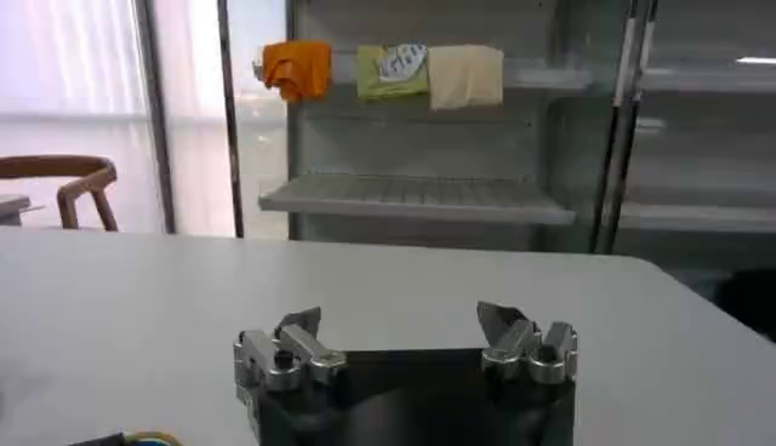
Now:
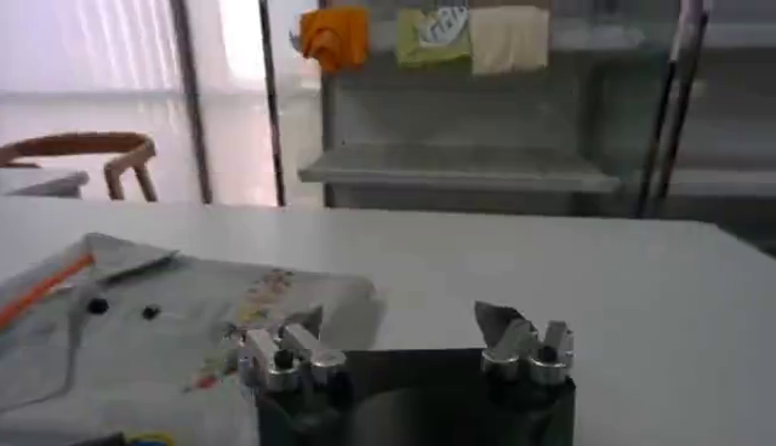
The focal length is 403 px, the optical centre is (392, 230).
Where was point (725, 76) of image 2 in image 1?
[671, 117]
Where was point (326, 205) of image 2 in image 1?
[291, 236]
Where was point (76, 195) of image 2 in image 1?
[16, 222]
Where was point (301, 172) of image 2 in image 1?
[261, 201]
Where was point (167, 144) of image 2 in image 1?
[129, 169]
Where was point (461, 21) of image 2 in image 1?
[420, 57]
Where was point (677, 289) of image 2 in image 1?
[602, 325]
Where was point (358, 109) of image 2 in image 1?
[324, 139]
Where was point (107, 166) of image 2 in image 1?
[61, 191]
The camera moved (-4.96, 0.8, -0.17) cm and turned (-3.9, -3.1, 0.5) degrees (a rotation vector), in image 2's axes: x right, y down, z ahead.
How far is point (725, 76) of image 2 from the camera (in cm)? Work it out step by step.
In image 1: (671, 117)
Lens distortion: small
Without the rotation = (671, 117) rotated by (3.9, 3.1, -0.5) degrees = (710, 79)
Parallax in x = 710 - 725 = -15 px
Pixels from centre = 710 - 392 = 318 px
Depth = (focal length · move right - pixels from centre · move ahead) / parallax = (403 · (-4.96) - 318 · (-0.17)) / (-15) = (-1998.88 - (-54.06)) / (-15) = -1944.82 / (-15) = 129.7 cm
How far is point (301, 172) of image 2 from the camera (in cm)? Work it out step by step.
In image 1: (261, 201)
Lens distortion: small
Without the rotation = (261, 201) rotated by (3.9, 3.1, -0.5) degrees = (284, 175)
Parallax in x = 284 - 301 = -17 px
Pixels from centre = 284 - 392 = -108 px
Depth = (focal length · move right - pixels from centre · move ahead) / parallax = (403 · (-4.96) - (-108) · (-0.17)) / (-17) = (-1998.88 - 18.36) / (-17) = -2017.24 / (-17) = 118.7 cm
